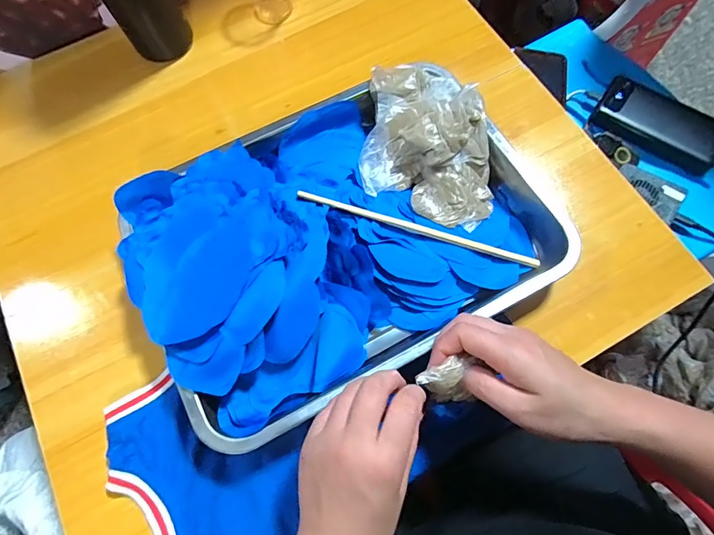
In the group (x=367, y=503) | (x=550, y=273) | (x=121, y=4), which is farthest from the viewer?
(x=121, y=4)

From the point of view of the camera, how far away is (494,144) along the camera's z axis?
41.8cm

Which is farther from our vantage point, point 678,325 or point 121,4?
point 678,325

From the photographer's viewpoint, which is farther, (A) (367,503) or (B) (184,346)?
(B) (184,346)

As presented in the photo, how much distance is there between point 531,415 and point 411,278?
155 mm

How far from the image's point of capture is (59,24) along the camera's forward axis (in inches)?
21.86

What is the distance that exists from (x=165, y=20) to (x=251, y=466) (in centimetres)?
50.8

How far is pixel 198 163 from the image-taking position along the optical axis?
420 mm

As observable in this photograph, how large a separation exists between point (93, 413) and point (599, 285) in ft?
1.56

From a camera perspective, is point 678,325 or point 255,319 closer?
point 255,319

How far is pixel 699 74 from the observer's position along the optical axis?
1451mm

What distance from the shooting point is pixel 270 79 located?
1.764ft

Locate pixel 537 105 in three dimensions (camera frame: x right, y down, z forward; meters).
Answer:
(0.210, -0.188, 0.487)

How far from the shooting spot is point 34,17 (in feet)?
1.76

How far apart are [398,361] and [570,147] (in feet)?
1.02

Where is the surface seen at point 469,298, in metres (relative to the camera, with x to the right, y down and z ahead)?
(0.104, 0.029, 0.390)

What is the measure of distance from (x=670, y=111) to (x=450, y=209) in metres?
0.43

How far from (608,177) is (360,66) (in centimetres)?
32.8

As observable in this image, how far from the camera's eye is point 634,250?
0.42 meters

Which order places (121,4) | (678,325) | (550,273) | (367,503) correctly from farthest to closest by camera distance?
(678,325) > (121,4) > (550,273) > (367,503)

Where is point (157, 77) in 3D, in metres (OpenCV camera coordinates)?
(-0.246, -0.236, 0.534)

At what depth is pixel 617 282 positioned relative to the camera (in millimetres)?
401

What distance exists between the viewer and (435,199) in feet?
1.34
